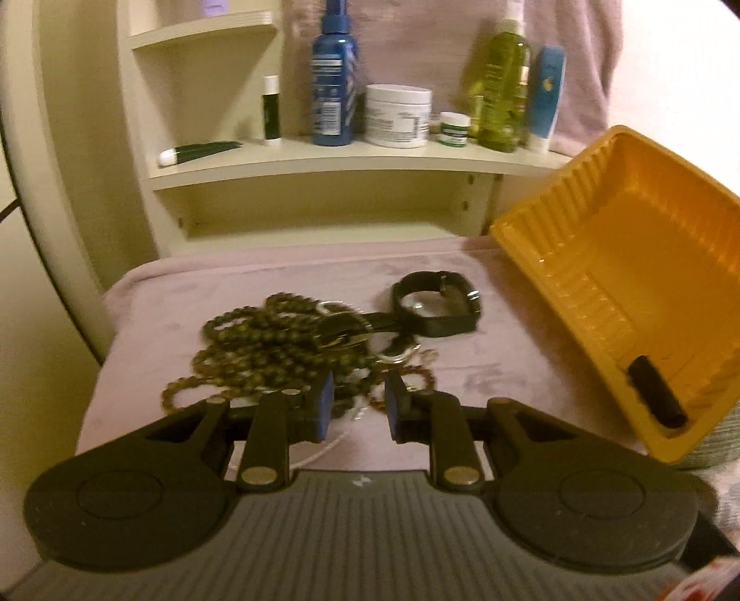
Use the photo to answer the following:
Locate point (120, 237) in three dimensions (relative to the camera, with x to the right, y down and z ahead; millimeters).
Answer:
(-316, -75, 369)

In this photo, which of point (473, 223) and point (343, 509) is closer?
point (343, 509)

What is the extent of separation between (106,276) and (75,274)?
59mm

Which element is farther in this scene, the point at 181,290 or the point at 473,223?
the point at 473,223

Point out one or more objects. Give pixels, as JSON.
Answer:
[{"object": "reddish bead bracelet", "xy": [416, 378]}]

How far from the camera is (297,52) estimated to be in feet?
0.884

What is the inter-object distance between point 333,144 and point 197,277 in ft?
0.572

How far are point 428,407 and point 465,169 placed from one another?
26.8cm

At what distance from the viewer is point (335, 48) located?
24.0 cm

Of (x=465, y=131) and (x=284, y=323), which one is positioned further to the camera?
(x=465, y=131)

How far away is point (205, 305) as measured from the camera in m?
0.264

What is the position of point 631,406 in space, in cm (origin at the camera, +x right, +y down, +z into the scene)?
(17.6, 7.3, 16.5)

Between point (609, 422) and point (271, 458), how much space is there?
240 mm

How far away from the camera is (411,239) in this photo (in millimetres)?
373

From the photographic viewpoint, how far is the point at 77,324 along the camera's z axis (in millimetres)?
376

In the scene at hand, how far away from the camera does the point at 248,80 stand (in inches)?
11.41

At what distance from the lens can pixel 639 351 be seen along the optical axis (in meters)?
0.221

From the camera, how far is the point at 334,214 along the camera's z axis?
0.405 meters
